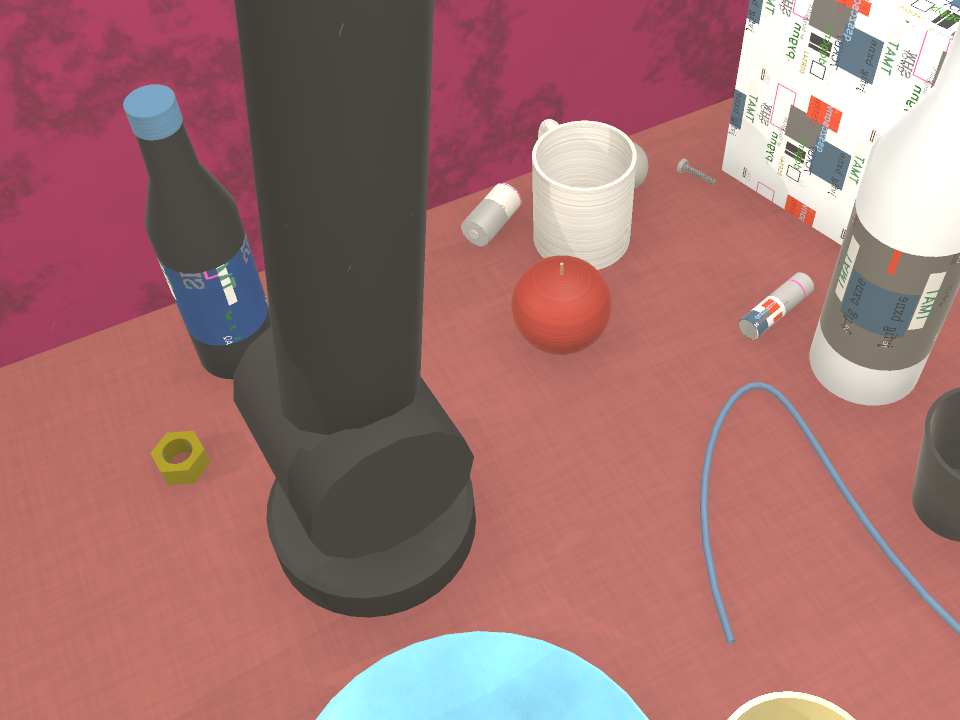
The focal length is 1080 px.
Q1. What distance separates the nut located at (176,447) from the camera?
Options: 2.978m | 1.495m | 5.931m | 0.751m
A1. 0.751m

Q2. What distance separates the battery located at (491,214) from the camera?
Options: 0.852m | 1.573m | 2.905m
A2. 0.852m

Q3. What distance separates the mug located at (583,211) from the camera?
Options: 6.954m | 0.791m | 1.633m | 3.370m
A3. 0.791m

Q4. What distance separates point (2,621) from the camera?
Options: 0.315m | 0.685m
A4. 0.685m

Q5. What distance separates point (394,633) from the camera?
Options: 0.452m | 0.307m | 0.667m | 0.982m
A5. 0.667m

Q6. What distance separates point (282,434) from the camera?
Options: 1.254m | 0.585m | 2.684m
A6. 0.585m

